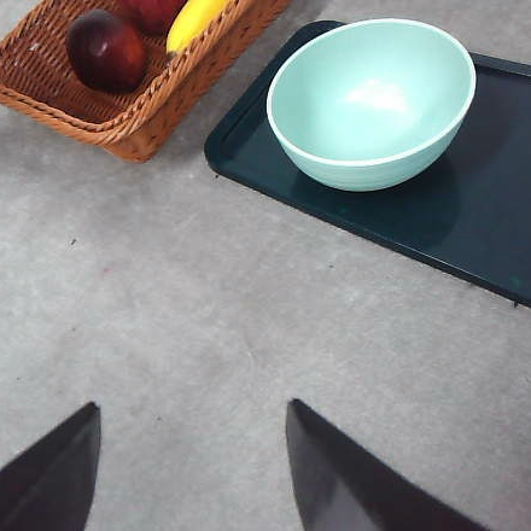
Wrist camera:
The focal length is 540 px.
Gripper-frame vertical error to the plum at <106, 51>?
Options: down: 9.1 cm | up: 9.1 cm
up: 9.1 cm
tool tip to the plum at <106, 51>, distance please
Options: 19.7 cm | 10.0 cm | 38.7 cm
38.7 cm
